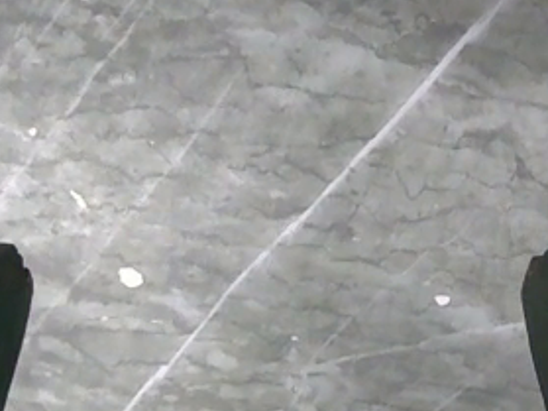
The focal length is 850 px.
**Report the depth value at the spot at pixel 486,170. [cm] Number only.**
24.5

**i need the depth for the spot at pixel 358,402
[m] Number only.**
0.277

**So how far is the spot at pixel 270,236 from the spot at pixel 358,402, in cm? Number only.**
6.3

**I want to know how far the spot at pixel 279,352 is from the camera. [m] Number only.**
0.276

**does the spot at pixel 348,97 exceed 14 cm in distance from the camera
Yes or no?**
Yes

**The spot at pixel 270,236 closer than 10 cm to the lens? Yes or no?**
No

